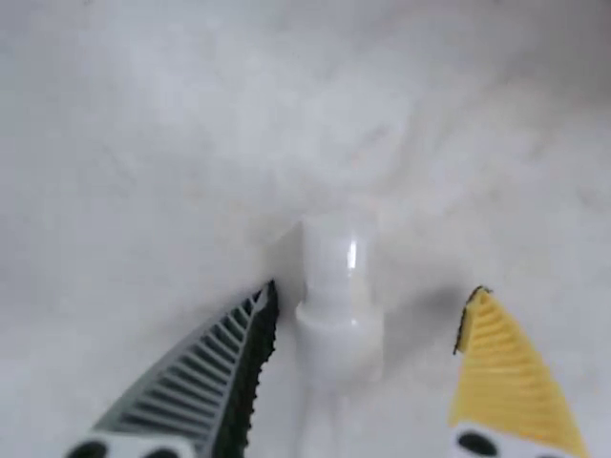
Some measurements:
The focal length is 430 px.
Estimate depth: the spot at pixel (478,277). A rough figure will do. 13 centimeters
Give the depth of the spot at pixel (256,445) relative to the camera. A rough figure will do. 13 centimeters
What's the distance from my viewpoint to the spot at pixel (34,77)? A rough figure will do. 10 centimeters
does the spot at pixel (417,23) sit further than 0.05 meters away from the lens Yes
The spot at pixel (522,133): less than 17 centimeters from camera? Yes
